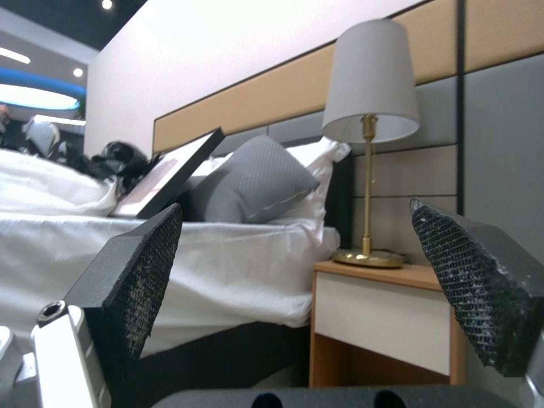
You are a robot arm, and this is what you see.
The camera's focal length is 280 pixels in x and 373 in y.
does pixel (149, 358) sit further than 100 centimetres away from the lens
No.
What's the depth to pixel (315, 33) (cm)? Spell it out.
One hundred thirty-four centimetres.
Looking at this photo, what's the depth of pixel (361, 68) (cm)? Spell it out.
Ninety centimetres.
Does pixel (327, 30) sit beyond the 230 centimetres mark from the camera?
No.
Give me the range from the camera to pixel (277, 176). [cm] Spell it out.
Ninety-five centimetres.
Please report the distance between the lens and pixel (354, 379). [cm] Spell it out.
One hundred five centimetres.
